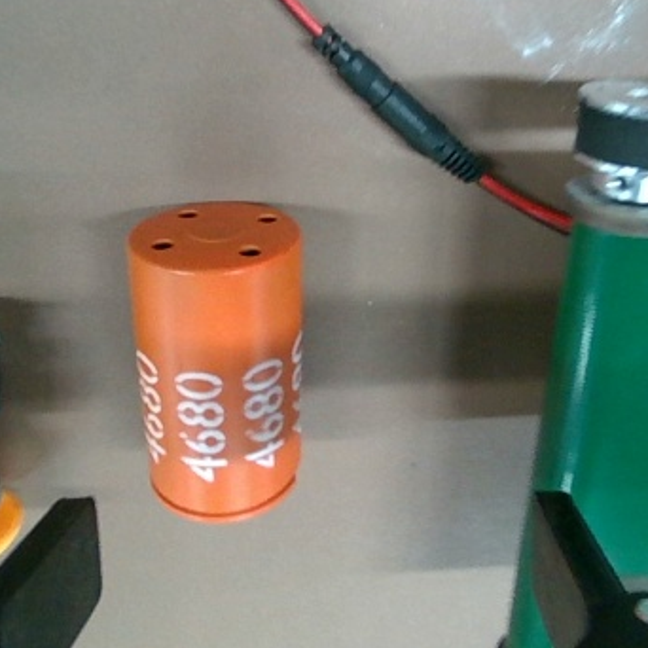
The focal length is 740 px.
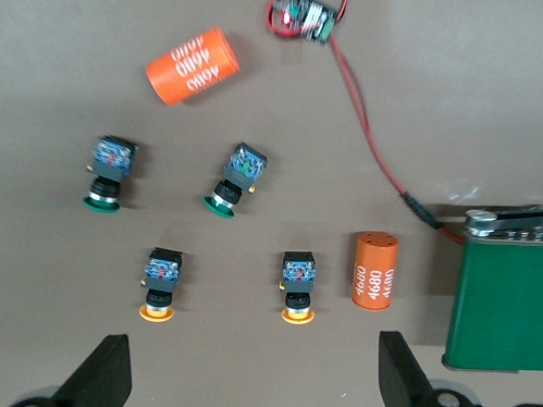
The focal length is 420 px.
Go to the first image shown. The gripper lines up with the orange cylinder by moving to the left.
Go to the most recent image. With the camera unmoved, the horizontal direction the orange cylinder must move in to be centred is left.
